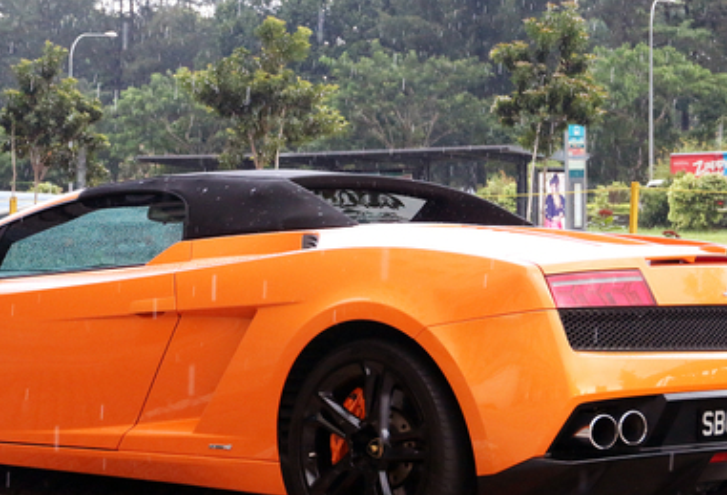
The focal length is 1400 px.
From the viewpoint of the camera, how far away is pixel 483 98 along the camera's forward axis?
66.1m

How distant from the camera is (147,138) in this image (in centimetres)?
6779

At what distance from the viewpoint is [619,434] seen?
4026mm

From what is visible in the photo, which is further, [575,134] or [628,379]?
[575,134]

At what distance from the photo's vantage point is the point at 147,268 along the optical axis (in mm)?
4999

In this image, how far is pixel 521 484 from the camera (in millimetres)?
4008

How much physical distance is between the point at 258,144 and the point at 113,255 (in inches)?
1267

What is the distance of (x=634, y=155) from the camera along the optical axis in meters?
62.9

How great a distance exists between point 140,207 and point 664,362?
212 cm

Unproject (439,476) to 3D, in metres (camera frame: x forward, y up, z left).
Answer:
(4.12, -0.67, -0.22)

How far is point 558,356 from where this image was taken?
3.96m

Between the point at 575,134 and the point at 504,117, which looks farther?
the point at 504,117

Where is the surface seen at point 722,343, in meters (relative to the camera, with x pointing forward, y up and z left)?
(4.30, -0.29, -1.09)

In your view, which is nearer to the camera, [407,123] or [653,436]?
[653,436]

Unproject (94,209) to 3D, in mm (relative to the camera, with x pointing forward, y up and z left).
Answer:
(5398, 148, 1045)

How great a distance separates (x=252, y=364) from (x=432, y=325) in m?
0.72

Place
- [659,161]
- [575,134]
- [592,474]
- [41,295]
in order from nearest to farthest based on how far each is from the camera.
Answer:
1. [592,474]
2. [41,295]
3. [575,134]
4. [659,161]

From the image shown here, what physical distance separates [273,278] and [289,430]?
50 centimetres

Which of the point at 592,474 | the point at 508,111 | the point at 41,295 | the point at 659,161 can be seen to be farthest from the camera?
the point at 659,161

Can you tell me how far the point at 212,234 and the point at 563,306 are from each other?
1440 millimetres

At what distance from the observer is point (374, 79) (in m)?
65.9

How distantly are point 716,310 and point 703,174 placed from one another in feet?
158

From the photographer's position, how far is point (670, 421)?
411cm
